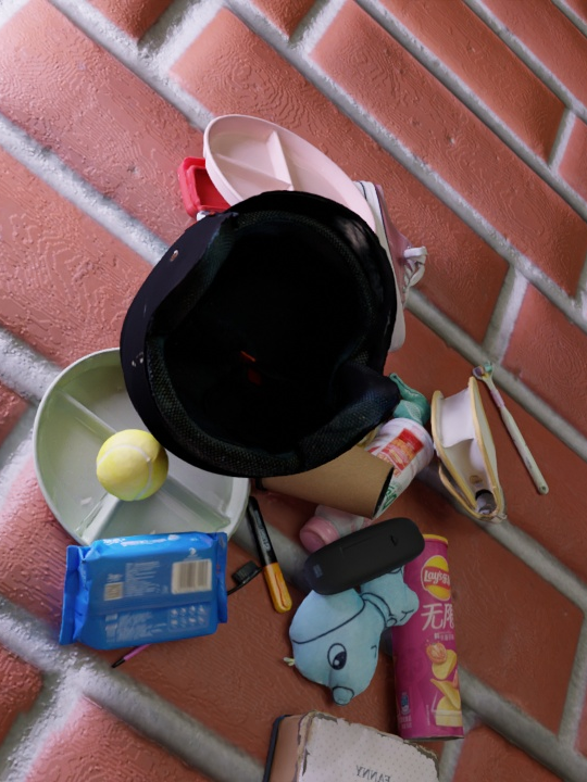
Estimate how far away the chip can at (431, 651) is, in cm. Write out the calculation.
Edge pixels: (425, 534), (444, 740)
Physical size across the view: about 22.1 cm
Size in the image = sqrt((444 - 425)^2 + (740 - 534)^2) = 207 px
Focal length: about 1000 px
Depth = focal length * physical size / size in the image = 1000 * 22.1 / 207 = 106.8 cm
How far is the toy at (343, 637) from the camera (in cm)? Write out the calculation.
Edge pixels: (397, 569), (322, 686)
Physical size across the view: about 14.3 cm
Size in the image = sqrt((397 - 322)^2 + (686 - 569)^2) = 139 px
Depth = focal length * physical size / size in the image = 1000 * 14.3 / 139 = 102.9 cm
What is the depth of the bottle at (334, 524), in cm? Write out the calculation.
Edge pixels: (303, 546), (423, 427)
Physical size across the view: about 18.7 cm
Size in the image = sqrt((423 - 303)^2 + (546 - 427)^2) = 169 px
Depth = focal length * physical size / size in the image = 1000 * 18.7 / 169 = 110.7 cm
